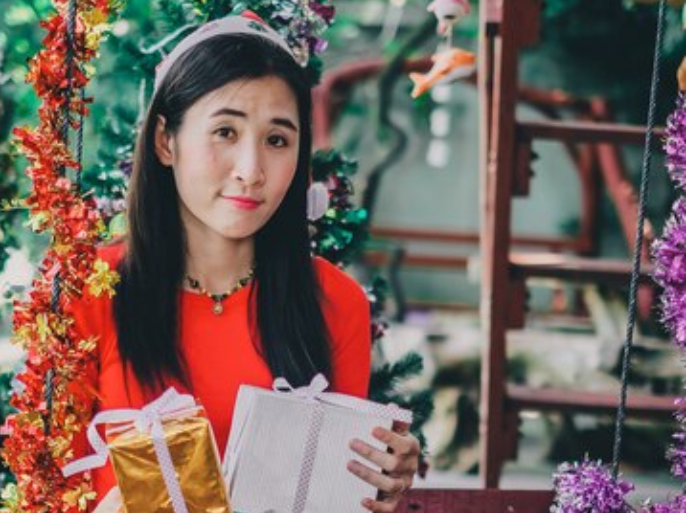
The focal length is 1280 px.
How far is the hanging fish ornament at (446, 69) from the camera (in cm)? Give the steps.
Edges: (411, 83), (474, 53)
Actual span ≈ 20.0 cm
Span in the image = √((474 - 411)² + (83 - 53)²) = 70 px
Distance = focal length · actual span / span in the image = 1280 · 20.0 / 70 = 365.7 cm
